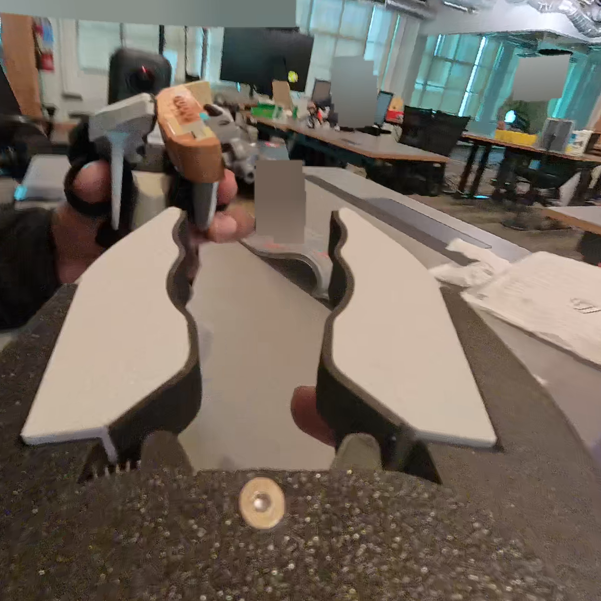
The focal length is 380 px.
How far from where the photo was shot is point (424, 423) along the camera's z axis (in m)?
0.070

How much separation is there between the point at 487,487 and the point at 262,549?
1.34 inches

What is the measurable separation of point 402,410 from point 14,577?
2.24 inches

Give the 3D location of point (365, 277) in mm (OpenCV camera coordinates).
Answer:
(15, -7, 98)

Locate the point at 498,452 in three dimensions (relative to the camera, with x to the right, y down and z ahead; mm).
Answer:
(30, 22, 68)

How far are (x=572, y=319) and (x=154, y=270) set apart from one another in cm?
45.9

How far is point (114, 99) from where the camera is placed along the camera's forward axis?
0.817ft

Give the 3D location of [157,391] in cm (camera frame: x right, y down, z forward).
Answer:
(-2.6, 1.5, 6.8)

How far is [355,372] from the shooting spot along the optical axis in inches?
3.00

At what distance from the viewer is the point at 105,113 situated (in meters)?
0.157

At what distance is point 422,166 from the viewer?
2.965 metres

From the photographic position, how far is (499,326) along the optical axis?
433mm

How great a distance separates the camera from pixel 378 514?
0.181 feet

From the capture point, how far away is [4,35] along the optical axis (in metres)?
2.029

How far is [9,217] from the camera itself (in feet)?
0.867

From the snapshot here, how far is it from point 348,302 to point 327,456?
0.609ft
